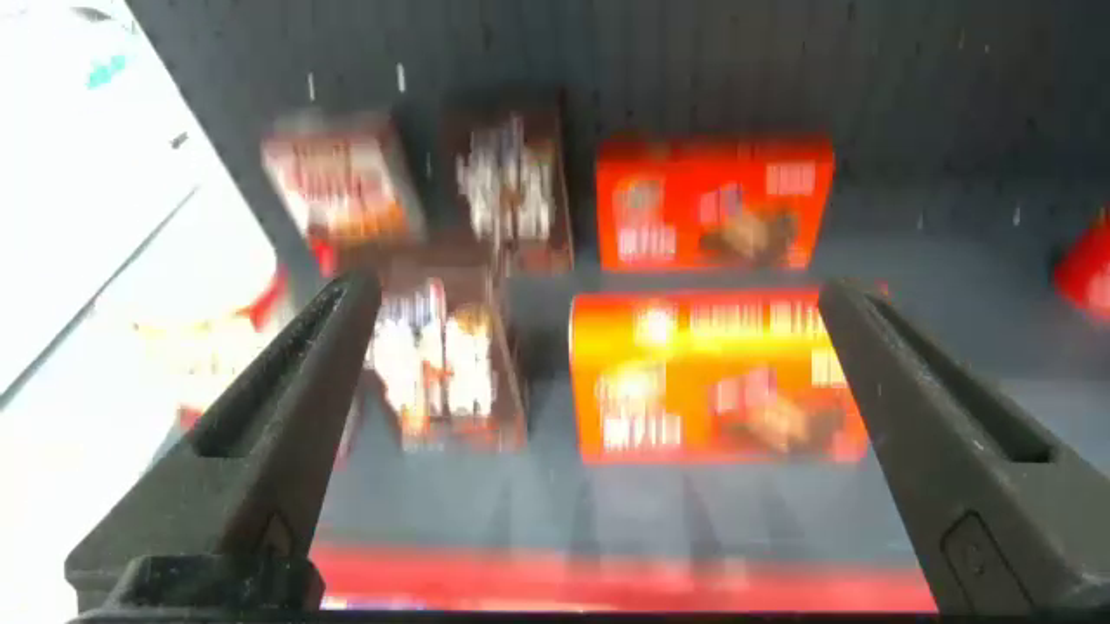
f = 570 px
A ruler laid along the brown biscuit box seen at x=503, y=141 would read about 13.2 centimetres.
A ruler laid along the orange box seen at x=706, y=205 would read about 17.3 centimetres.
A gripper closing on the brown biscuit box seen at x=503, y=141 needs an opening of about 9.4 centimetres.
